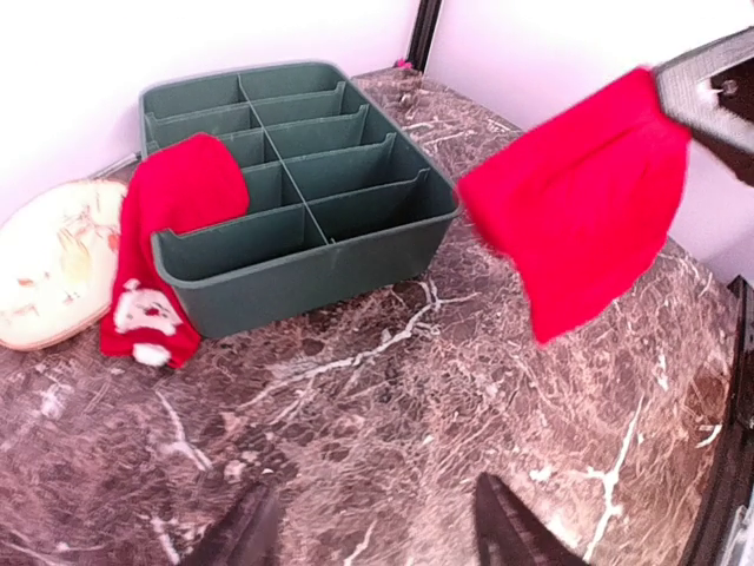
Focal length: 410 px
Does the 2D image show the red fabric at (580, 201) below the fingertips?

no

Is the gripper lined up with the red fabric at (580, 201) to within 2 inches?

no

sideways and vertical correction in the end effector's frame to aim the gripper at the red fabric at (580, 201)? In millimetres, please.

right: 61, up: 63

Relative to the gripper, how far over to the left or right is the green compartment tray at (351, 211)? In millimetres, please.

left: 15

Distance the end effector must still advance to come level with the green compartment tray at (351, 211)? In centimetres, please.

26.9

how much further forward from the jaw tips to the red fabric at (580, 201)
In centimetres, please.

4.7

